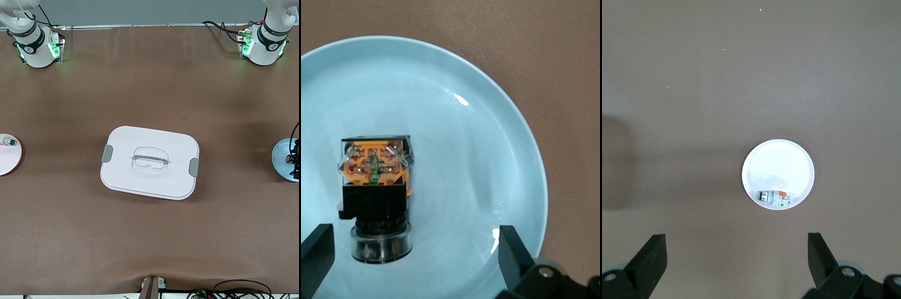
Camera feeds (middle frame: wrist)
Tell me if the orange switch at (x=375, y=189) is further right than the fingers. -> Nope
